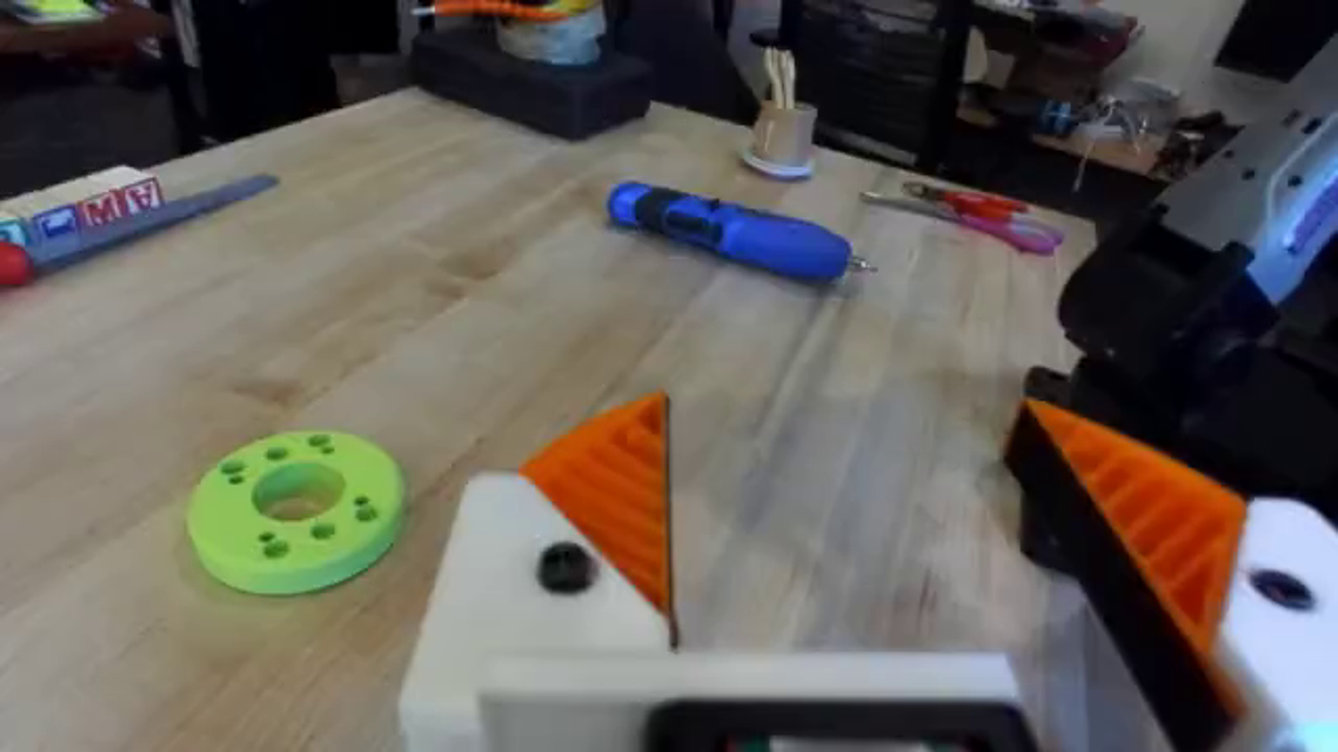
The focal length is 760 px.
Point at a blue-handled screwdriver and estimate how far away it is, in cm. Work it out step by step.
Pixel: (730, 230)
Edge pixels: (609, 193), (855, 267)
Apparent span = sqrt((855 - 609)^2 + (267 - 193)^2) = 257 px
True span: about 21.4 cm
Distance = focal length * true span / apparent span = 760 * 21.4 / 257 = 63.3 cm
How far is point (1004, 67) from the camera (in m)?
1.78
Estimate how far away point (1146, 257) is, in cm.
40.1
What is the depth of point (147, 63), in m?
2.70
